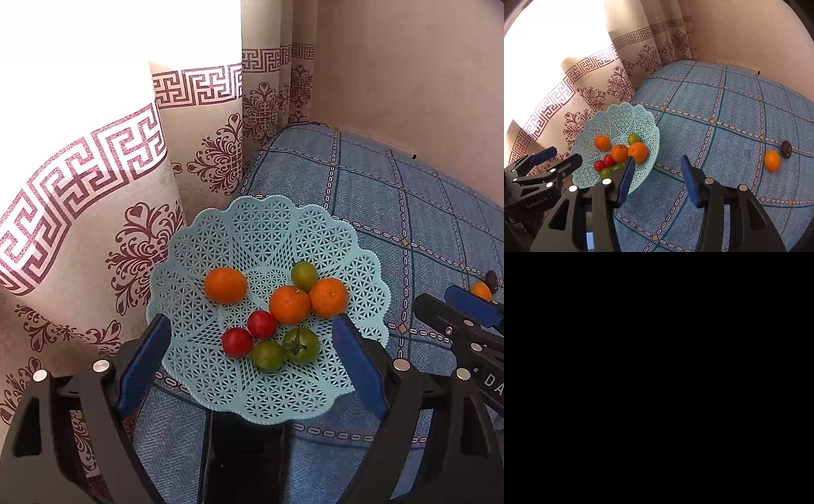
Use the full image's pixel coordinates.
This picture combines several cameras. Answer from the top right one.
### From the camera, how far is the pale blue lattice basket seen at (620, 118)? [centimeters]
28.3cm

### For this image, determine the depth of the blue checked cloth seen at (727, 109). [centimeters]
24.6cm

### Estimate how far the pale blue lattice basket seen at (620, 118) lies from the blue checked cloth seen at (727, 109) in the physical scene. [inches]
10.2in

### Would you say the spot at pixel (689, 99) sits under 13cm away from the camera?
No

